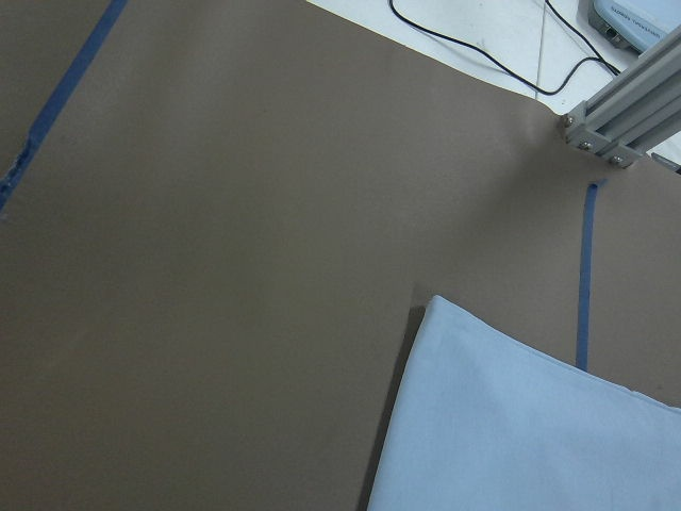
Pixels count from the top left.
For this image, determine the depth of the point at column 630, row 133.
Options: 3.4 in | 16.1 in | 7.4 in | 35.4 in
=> 16.1 in
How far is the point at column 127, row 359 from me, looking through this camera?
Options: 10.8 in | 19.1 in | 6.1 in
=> 10.8 in
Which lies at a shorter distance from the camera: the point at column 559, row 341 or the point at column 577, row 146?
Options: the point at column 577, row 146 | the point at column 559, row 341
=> the point at column 559, row 341
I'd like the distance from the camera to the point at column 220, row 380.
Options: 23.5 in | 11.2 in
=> 11.2 in
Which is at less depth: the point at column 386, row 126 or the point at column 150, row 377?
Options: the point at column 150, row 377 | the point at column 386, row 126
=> the point at column 150, row 377
